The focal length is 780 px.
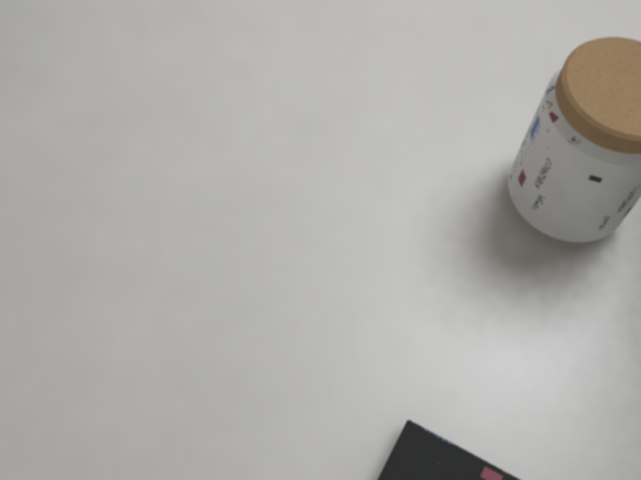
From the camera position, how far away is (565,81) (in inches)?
15.93

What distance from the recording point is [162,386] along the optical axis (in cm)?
42.6

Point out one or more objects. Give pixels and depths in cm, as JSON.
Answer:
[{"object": "jar", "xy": [600, 137], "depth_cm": 39.6}]

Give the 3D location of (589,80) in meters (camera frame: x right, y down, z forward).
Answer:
(0.141, -0.083, 0.405)

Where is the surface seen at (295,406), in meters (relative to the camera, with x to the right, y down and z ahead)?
(-0.014, 0.090, 0.423)

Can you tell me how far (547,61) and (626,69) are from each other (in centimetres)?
14.9

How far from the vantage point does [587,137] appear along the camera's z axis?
1.316 feet

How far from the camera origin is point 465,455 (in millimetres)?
402

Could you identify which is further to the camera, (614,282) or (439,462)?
(614,282)

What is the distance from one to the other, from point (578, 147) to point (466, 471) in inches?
6.98

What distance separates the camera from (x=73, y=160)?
1.621 feet

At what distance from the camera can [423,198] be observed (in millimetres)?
492

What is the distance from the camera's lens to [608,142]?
395 mm

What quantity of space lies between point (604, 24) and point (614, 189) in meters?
0.21

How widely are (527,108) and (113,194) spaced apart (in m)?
0.28

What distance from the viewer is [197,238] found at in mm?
471
